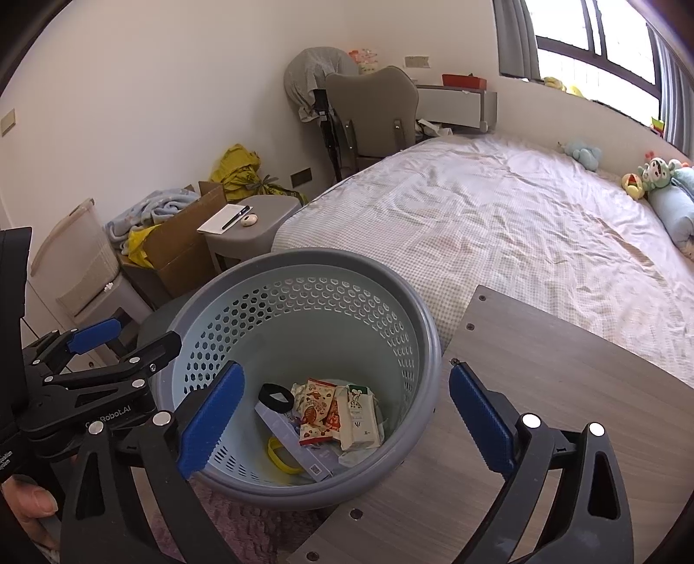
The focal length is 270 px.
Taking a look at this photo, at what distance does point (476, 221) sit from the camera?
528mm

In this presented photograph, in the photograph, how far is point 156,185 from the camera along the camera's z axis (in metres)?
0.90

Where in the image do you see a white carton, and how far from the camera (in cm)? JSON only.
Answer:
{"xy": [358, 417], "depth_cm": 32.5}

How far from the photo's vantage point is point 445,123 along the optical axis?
110.4 cm

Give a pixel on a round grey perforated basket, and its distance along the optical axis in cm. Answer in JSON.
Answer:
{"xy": [304, 260], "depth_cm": 30.6}

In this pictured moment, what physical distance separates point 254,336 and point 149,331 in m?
0.60

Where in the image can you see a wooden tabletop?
[542, 412]

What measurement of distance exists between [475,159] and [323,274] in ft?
2.82

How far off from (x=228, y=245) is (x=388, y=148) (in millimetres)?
903

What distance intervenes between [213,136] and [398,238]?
111.9cm

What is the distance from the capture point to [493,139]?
105.6cm

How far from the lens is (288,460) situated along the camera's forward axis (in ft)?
1.05

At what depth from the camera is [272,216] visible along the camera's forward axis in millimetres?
783

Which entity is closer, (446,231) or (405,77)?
(446,231)

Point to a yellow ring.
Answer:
[282,456]

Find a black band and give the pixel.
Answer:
[276,397]

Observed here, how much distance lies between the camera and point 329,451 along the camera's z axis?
329 millimetres

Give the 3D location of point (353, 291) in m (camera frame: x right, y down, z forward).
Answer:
(0.007, 0.001, 0.311)

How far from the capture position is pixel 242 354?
0.34 m

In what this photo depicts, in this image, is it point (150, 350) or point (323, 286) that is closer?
point (150, 350)

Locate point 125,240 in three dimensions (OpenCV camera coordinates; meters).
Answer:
(-0.872, -0.199, 0.763)

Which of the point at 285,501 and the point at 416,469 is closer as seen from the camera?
the point at 285,501
